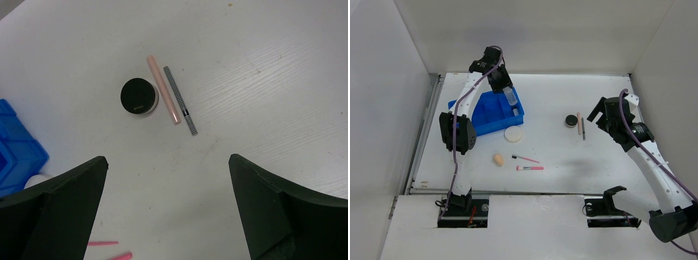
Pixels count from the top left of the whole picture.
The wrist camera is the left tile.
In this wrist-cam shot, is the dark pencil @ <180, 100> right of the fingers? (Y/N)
Y
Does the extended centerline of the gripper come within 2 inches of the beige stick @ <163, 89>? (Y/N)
N
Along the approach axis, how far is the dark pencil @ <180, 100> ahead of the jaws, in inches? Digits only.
7.7
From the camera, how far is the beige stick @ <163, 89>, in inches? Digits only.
14.7
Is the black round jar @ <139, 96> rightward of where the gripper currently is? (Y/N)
N
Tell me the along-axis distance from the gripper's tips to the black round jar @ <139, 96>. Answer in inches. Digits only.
7.7
